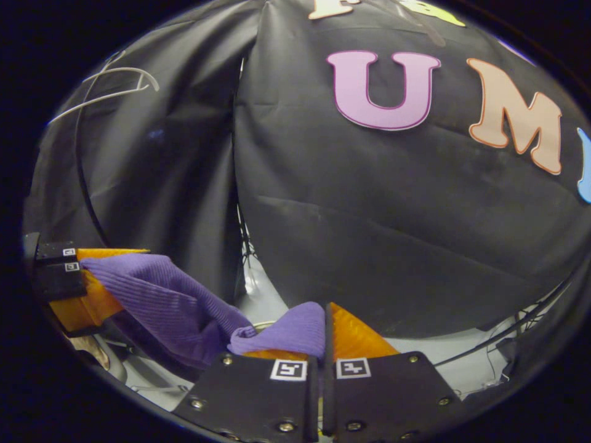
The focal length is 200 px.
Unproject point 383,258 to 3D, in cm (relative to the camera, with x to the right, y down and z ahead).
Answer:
(26.1, 12.7, 53.5)

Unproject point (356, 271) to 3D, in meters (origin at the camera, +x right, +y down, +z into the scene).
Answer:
(0.199, 0.188, 0.603)

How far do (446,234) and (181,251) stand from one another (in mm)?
844

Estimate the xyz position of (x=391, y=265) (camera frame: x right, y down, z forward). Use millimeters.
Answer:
(289, 152, 528)

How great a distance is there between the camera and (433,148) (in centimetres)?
35.2

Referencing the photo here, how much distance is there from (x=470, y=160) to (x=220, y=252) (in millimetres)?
860

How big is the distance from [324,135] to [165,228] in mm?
599

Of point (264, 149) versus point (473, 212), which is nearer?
point (473, 212)

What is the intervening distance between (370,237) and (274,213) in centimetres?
31.9

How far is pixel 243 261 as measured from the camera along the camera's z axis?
0.879 m

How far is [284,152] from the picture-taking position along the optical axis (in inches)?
21.69

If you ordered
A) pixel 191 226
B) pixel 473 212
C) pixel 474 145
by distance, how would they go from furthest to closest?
pixel 191 226 → pixel 473 212 → pixel 474 145

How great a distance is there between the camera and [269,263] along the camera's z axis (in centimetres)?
80.7

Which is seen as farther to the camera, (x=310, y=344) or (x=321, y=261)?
(x=321, y=261)

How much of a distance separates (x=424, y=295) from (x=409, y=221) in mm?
309

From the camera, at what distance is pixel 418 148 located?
1.227 feet

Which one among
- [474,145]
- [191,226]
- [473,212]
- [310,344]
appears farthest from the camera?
[191,226]

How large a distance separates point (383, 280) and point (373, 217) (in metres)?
0.248

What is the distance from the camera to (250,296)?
976 mm

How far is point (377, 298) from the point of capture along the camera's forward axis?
0.605 meters

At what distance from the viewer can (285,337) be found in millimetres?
93

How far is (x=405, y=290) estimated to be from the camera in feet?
1.750

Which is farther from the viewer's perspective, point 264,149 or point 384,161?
point 264,149
